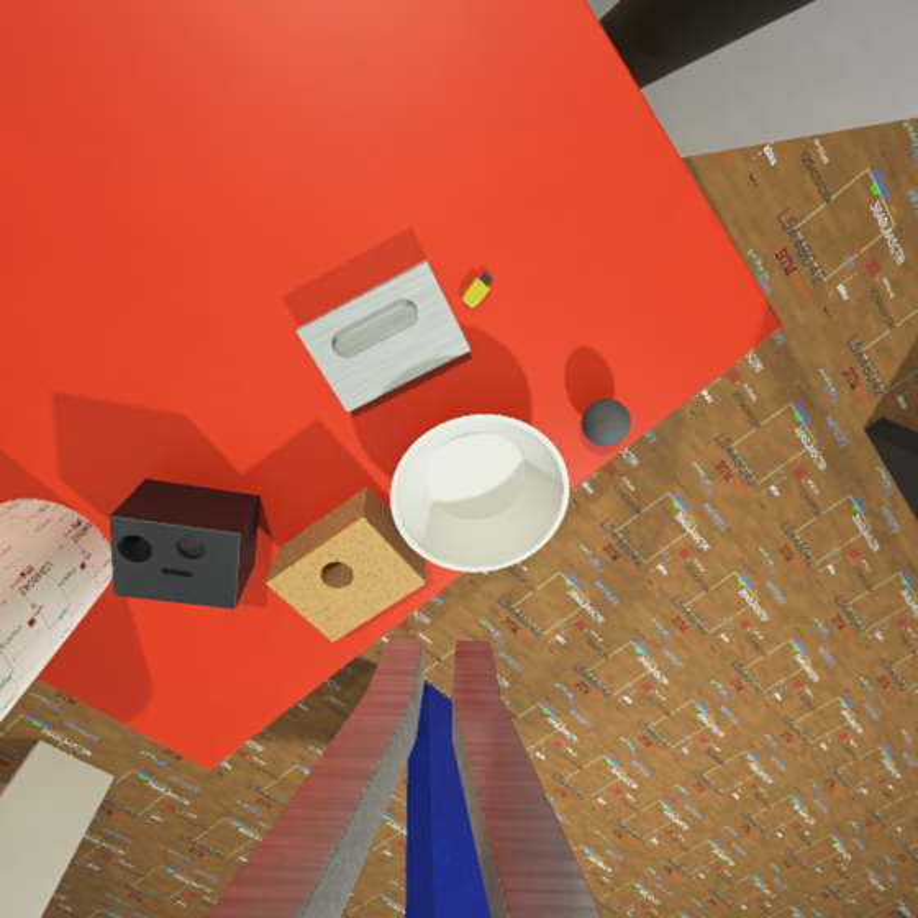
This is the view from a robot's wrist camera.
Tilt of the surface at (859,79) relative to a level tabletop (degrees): 90
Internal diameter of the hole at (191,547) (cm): 2.2
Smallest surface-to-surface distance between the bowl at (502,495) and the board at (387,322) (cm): 4.3
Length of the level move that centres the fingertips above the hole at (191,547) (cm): 22.8
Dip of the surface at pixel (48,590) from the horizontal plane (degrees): 89
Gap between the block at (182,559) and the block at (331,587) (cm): 2.0
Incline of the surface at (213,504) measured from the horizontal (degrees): 90
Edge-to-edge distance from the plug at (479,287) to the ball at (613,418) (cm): 12.3
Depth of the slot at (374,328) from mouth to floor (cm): 1.0
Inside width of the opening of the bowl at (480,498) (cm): 13.7
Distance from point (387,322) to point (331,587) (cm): 22.5
